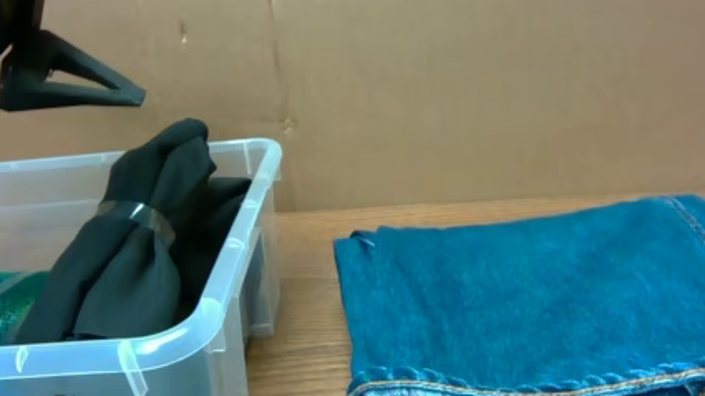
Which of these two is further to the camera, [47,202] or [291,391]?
[47,202]

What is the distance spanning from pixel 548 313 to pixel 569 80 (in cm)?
33.6

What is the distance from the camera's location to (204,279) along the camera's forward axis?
1.117 feet

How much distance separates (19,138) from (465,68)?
1.720ft

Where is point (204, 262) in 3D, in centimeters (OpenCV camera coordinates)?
(-9.8, 4.3, 35.1)

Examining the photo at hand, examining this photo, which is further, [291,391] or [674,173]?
[674,173]

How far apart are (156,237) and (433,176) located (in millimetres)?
374

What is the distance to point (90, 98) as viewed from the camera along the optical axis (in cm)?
32.3

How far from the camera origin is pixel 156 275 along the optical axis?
31.4cm

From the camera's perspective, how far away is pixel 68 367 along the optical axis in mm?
199

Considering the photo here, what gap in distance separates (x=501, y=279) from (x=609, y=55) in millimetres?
327

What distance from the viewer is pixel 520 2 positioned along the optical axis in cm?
56.1

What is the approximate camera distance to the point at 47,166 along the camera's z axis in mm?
453

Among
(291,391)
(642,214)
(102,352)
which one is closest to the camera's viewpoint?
(102,352)

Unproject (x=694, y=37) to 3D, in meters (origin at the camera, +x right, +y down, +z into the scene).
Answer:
(0.347, -0.163, 0.565)

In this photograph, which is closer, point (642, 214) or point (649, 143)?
point (642, 214)

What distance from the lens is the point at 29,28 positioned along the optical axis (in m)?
0.32

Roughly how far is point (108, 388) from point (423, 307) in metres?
0.19

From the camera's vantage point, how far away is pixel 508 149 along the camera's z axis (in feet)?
2.02

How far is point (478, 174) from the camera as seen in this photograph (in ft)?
2.06

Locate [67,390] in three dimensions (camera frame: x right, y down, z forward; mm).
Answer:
(-113, 76, 205)

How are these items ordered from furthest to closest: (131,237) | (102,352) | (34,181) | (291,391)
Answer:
(34,181), (291,391), (131,237), (102,352)

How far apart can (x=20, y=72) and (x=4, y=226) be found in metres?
0.22
